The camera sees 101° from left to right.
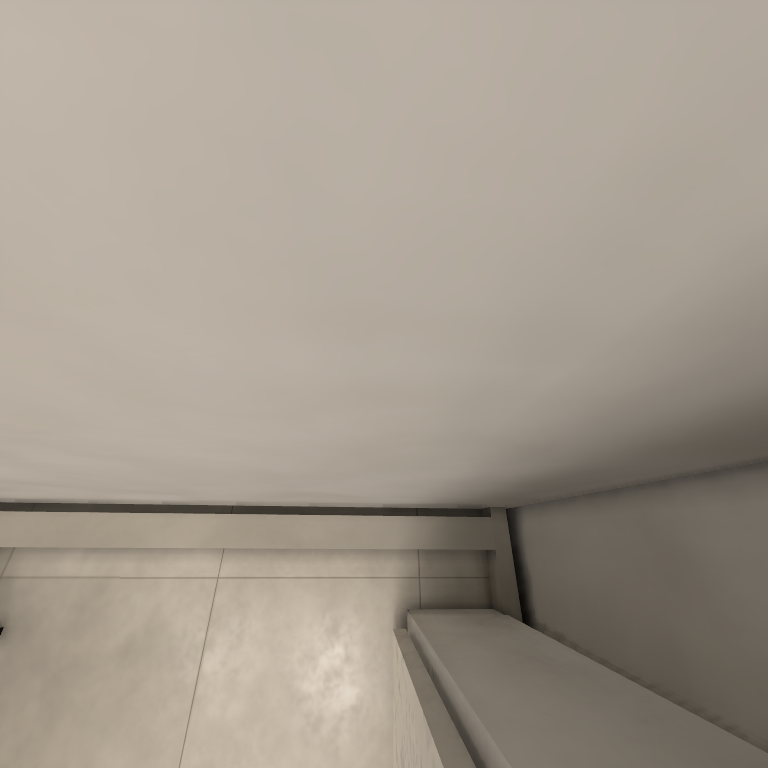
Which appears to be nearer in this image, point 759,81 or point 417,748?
point 759,81

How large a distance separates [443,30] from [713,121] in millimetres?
65

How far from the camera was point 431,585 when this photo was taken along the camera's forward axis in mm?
952

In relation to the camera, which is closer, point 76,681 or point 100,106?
point 100,106

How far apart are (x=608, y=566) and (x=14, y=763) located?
4.660 feet

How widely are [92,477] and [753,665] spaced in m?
0.975

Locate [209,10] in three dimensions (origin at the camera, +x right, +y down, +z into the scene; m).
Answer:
(-0.031, -0.067, 0.056)

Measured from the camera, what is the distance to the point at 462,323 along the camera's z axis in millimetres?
138

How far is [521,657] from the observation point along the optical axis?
561mm

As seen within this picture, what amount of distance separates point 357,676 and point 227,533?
0.528 metres

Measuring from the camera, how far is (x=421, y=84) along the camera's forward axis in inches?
2.56

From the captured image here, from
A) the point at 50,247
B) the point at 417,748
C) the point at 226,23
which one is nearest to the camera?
the point at 226,23

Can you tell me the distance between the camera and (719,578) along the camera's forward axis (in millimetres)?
424

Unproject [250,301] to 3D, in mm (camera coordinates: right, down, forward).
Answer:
(-54, -33, 126)

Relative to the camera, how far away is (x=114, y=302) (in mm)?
127

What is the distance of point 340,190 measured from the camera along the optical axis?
0.085 metres

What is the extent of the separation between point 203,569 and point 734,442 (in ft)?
3.890

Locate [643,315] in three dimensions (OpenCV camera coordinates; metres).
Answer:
(0.110, -0.029, 0.132)

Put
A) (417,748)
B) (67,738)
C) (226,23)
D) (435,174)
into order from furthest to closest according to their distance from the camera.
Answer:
(67,738), (417,748), (435,174), (226,23)

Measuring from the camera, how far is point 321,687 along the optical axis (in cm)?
83.2

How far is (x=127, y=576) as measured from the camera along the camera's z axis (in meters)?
0.906

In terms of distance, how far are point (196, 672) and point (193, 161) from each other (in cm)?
119.8

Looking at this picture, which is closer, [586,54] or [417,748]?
[586,54]
